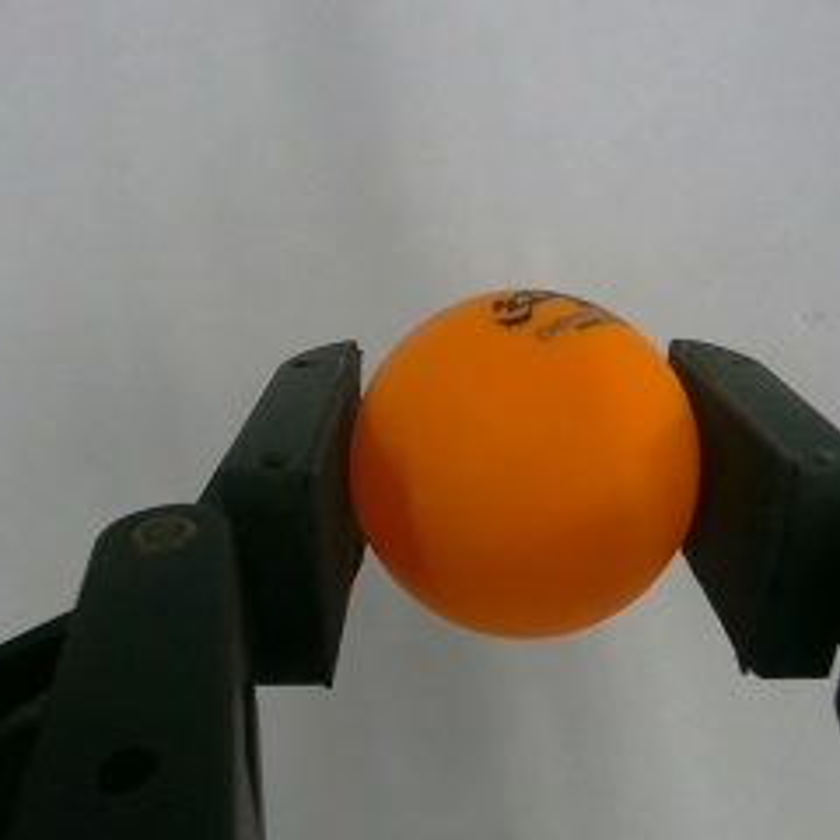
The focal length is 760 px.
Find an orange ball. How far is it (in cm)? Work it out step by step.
Position in the image: (526, 439)
Endpoints: (525, 292), (525, 635)
Apparent size = 635 - 292 = 343 px
Real size ≈ 4.2 cm
Depth = focal length * real size / apparent size = 760 * 4.2 / 343 = 9.3 cm
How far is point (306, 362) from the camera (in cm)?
10.5
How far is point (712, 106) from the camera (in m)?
0.163
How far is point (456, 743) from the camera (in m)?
0.175
